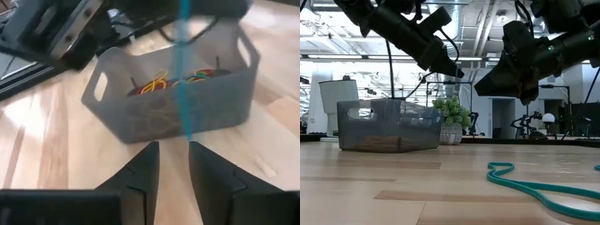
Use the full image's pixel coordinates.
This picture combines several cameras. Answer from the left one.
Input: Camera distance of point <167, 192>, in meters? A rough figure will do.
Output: approx. 0.21 m
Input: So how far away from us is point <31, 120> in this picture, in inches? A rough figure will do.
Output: approx. 16 in
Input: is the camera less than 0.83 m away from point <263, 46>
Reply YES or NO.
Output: YES
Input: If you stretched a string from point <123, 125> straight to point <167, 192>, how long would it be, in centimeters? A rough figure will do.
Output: approx. 9 cm
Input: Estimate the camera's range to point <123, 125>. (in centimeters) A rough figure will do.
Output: approx. 25 cm
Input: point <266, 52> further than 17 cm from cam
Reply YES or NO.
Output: YES
